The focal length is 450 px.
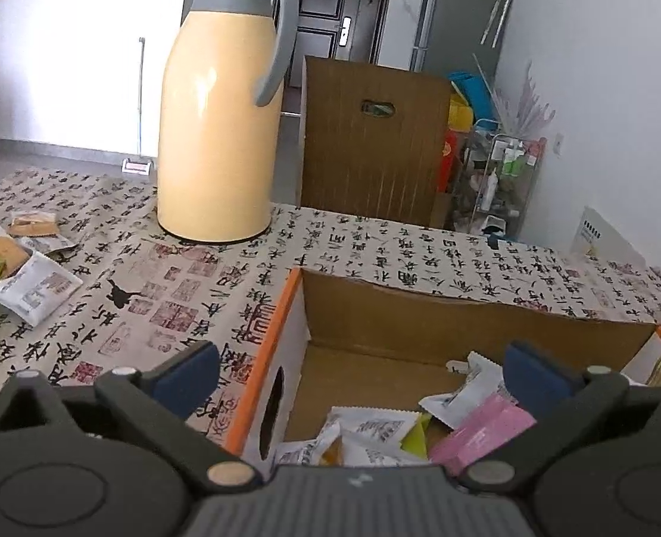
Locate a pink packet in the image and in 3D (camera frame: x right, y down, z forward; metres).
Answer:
(482, 430), at (0.097, 0.108, 0.267)

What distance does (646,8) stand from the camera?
1.000 meters

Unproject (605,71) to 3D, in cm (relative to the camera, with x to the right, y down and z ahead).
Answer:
(101.7, -72.4, 130.5)

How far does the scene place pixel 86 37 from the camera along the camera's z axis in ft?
7.375

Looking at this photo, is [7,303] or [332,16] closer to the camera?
[7,303]

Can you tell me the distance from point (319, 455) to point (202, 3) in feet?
1.388

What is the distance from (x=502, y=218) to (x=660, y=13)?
126.0cm

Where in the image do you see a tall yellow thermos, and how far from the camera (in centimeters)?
(220,105), 41.2 centimeters

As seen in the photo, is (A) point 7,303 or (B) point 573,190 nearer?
(A) point 7,303

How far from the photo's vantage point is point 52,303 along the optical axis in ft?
1.101

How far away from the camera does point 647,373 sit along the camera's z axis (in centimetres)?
31.0

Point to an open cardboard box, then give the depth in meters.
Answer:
(467, 319), 0.334 meters

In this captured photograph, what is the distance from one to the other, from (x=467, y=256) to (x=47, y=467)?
541 mm

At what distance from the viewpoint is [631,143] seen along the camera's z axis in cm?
114.7

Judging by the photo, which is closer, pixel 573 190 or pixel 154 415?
pixel 154 415

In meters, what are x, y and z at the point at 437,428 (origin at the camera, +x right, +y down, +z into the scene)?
(0.074, 0.115, 0.297)

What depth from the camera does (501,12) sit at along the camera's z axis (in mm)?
2419

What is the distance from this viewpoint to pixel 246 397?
0.214 meters

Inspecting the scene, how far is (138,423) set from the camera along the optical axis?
73 millimetres

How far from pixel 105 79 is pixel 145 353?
107.88 inches
